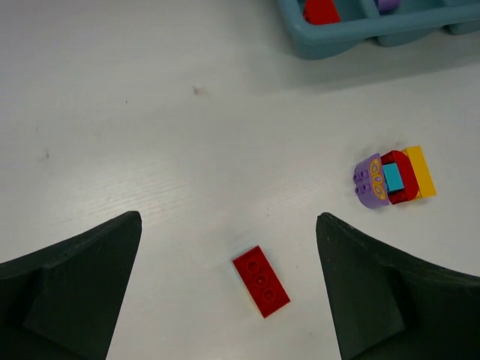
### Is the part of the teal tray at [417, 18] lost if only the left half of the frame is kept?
Yes.

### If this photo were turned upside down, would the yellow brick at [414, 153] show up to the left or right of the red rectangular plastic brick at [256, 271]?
Left.

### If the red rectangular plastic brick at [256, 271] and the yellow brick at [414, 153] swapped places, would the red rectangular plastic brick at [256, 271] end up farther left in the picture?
No.

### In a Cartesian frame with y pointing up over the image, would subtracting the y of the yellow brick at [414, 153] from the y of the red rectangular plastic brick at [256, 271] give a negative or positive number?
Negative.

